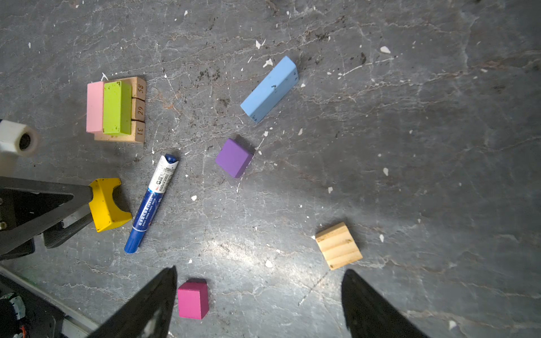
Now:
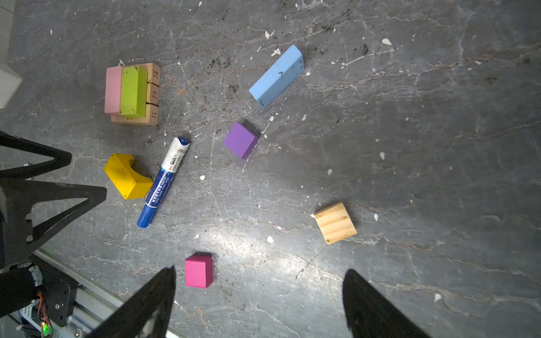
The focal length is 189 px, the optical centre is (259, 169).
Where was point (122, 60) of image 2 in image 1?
[105, 74]
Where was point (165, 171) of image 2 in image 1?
[151, 192]
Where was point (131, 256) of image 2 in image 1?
[120, 284]
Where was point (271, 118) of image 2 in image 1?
[266, 133]
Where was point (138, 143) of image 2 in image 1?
[124, 162]
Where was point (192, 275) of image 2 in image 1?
[186, 304]
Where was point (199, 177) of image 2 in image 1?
[191, 197]
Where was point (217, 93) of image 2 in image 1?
[207, 107]
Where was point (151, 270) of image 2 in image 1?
hidden
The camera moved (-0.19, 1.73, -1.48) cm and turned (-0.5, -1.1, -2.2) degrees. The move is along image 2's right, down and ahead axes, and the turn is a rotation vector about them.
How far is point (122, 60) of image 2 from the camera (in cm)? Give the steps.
Match in image 1: (105, 74)
Lens distortion: small, but non-square pixels can throw off triangulation
Estimated depth ~ 29.7 cm
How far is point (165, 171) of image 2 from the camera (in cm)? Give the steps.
Match in image 1: (151, 192)
Lens distortion: small
With the camera's turn undone = (151, 192) rotated by (0.5, 1.1, 2.2) degrees = (155, 186)
Disparity in y = 186 - 171 = 15 px
Pixels from centre = 186 - 169 = 17 px
Depth = (focal length * move down - pixels from centre * move ahead) / disparity = (189 * 1.73 - 17 * (-1.48)) / 15 = (326.97 - (-25.16)) / 15 = 352.13 / 15 = 23.5 cm
